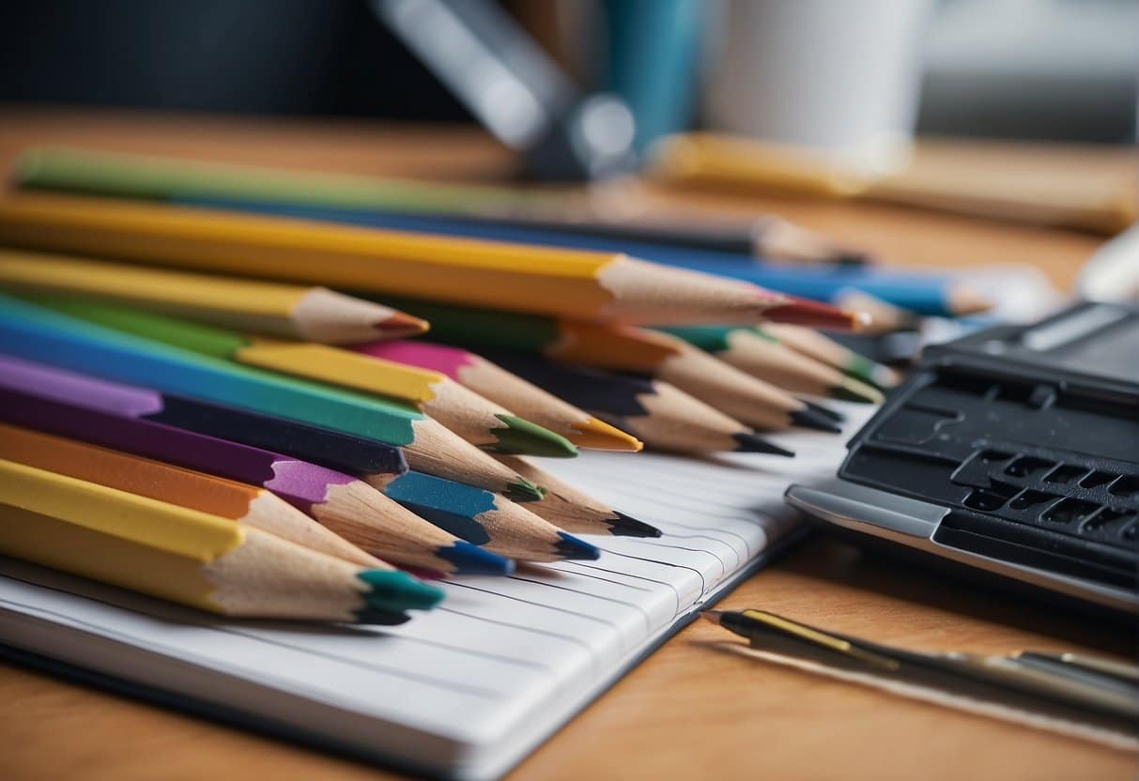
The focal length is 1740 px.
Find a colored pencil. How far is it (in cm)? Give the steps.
Position in the image: (411, 198)
Opposite edges: (19, 164), (861, 255)
Apparent span = √((861 - 19)² + (255 - 164)²) = 847 px
Real span ≈ 15.3 cm
Distance from the camera = focal length × real span / apparent span = 1740 × 15.3 / 847 = 31.4 cm
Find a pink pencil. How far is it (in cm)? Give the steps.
Position in the image: (504, 391)
Opposite edges: (354, 346), (639, 449)
Apparent span = √((639 - 354)² + (449 - 346)²) = 303 px
Real span ≈ 3.2 cm
Distance from the camera = focal length × real span / apparent span = 1740 × 3.2 / 303 = 18.4 cm
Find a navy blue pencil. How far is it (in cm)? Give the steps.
Position in the image: (639, 406)
Opposite edges: (484, 352), (792, 454)
Apparent span = √((792 - 484)² + (454 - 352)²) = 324 px
Real span ≈ 3.6 cm
Distance from the camera = focal length × real span / apparent span = 1740 × 3.6 / 324 = 19.3 cm
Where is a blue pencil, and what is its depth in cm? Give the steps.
Position in the image: (706, 261)
Opposite edges: (188, 198), (985, 306)
Apparent span = √((985 - 188)² + (306 - 198)²) = 804 px
Real span ≈ 12.1 cm
Distance from the camera = focal length × real span / apparent span = 1740 × 12.1 / 804 = 26.2 cm
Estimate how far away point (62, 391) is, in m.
0.187
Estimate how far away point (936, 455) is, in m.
0.176
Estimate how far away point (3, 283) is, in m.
0.227
